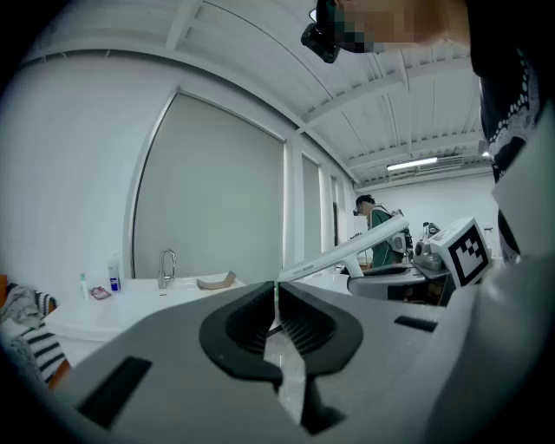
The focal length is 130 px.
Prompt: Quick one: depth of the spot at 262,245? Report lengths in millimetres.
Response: It's about 1510 mm away.

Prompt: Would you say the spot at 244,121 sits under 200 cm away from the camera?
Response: yes

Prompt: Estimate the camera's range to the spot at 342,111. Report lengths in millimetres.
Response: I'd say 1501 mm.

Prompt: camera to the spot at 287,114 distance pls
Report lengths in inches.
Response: Roughly 63.1 in.

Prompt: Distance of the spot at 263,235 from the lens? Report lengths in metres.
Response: The spot at 263,235 sits about 1.534 m away.

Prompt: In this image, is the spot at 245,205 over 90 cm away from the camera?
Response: yes

